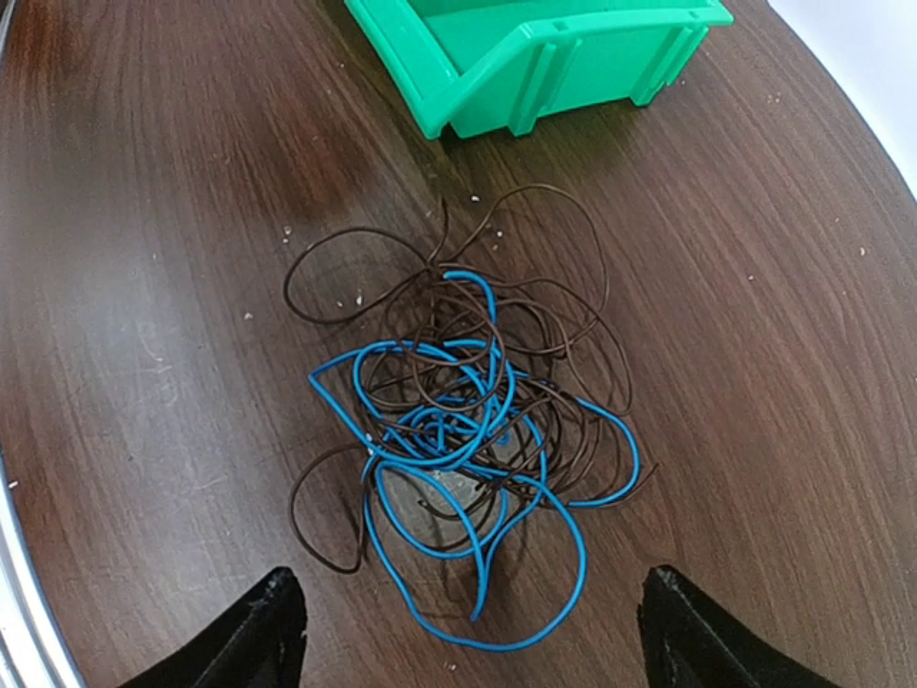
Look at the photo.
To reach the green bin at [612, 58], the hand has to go right.
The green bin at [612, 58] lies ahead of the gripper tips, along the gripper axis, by 0.188 m.
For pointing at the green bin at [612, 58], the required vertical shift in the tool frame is up.
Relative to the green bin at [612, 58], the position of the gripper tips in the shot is lower.
